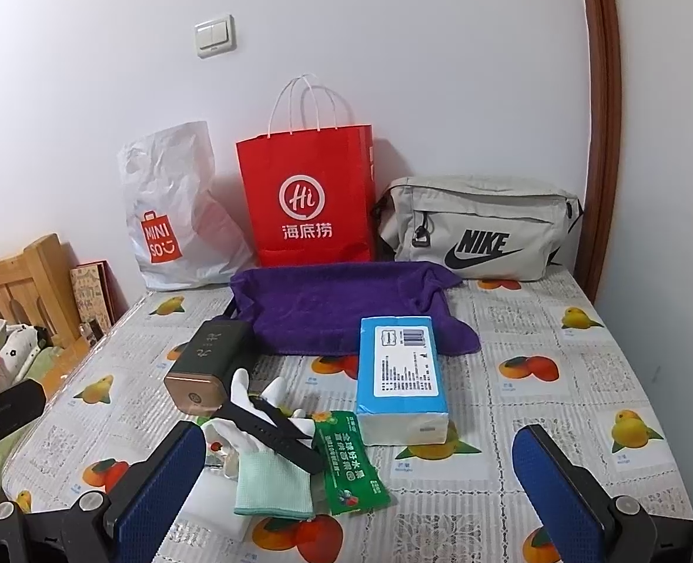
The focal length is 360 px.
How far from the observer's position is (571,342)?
455 mm

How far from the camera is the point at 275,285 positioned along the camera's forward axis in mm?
657

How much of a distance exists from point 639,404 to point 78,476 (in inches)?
28.32

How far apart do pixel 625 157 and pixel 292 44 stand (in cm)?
70.9

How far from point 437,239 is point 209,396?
44.9cm

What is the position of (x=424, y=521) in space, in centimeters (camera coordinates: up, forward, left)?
(-21.2, 26.5, -6.8)

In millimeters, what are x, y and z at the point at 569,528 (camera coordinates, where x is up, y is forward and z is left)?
(-57, 59, -53)

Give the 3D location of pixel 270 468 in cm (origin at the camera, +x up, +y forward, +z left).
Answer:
(-16.1, 28.0, 6.8)

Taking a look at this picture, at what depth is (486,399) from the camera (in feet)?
1.269

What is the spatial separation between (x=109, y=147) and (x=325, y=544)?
96.8 cm

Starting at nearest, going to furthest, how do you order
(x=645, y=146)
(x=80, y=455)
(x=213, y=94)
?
(x=80, y=455), (x=645, y=146), (x=213, y=94)

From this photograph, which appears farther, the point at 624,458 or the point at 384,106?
the point at 384,106

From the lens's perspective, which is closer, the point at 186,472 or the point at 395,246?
the point at 186,472

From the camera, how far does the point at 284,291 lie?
2.125 feet

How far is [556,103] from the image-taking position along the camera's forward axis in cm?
60.2

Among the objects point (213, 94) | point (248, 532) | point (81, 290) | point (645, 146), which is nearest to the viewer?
point (248, 532)

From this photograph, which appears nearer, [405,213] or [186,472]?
[186,472]

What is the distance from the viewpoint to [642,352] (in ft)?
1.686

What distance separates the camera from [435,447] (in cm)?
33.9

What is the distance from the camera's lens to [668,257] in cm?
44.3

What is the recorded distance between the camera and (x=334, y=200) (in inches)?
25.01

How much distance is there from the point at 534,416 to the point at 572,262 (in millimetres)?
555

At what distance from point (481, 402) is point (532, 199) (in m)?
0.402
